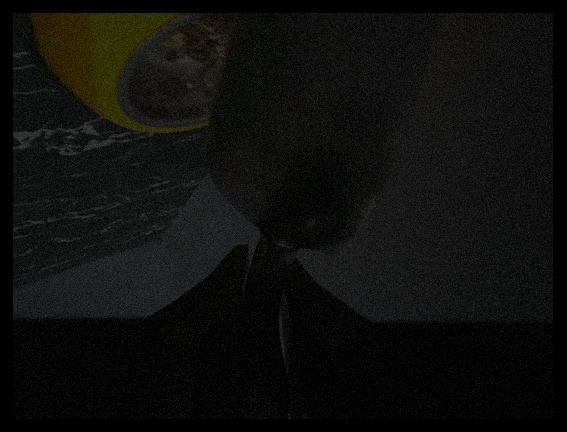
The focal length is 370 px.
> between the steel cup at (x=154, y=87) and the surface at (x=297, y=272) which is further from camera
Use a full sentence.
Comparing the steel cup at (x=154, y=87) with the surface at (x=297, y=272), the object at greater depth is the steel cup at (x=154, y=87).
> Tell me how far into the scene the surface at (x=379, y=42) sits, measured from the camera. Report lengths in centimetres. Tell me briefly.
The depth of the surface at (x=379, y=42) is 8.2 cm.
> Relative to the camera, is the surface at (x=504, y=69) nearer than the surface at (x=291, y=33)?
no
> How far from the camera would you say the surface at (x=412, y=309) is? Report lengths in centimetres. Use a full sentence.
The camera sees the surface at (x=412, y=309) at a depth of 35.7 cm.
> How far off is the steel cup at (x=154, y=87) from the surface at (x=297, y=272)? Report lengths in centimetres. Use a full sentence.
As the crow flies, the surface at (x=297, y=272) to the steel cup at (x=154, y=87) is 19.4 cm.
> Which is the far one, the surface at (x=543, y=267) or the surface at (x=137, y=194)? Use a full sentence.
Depth comparison of the surface at (x=543, y=267) and the surface at (x=137, y=194): the farther is the surface at (x=137, y=194).
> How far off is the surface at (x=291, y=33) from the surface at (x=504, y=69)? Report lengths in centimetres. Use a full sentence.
Between the surface at (x=504, y=69) and the surface at (x=291, y=33), the distance is 20.9 cm.
